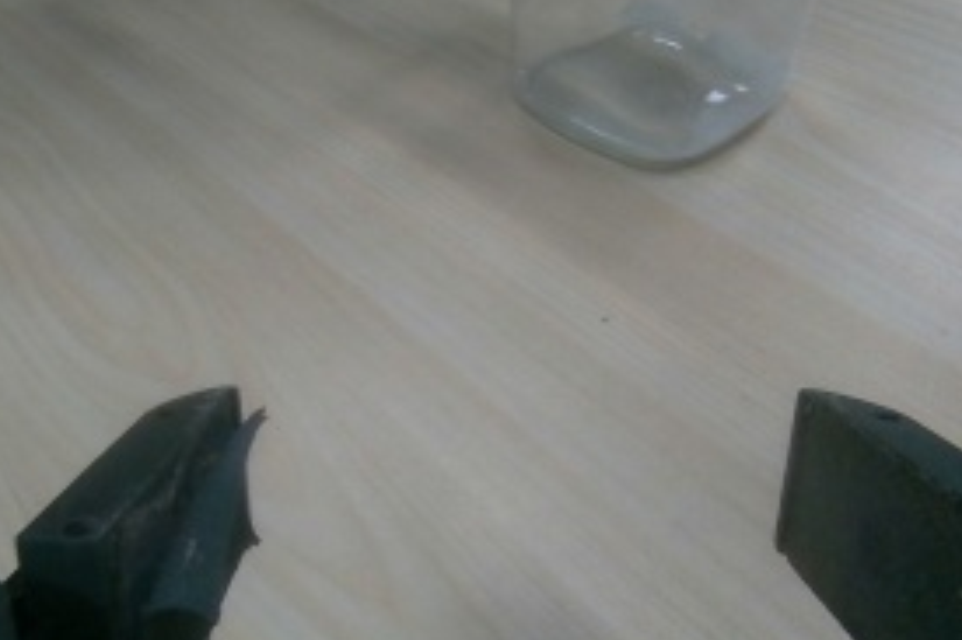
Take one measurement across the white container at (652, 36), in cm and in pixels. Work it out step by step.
Physical span: about 8.8 cm
Opposite edges: (515, 62), (788, 62)
Apparent span = 788 - 515 = 273 px
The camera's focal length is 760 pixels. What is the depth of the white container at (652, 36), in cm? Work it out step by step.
Depth = focal length * physical span / apparent span = 760 * 8.8 / 273 = 24.5 cm
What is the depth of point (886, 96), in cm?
23.2
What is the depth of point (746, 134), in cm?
22.5
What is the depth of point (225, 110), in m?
0.25
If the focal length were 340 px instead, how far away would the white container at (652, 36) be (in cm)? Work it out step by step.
Depth = focal length * physical span / apparent span = 340 * 8.8 / 273 = 11.0 cm
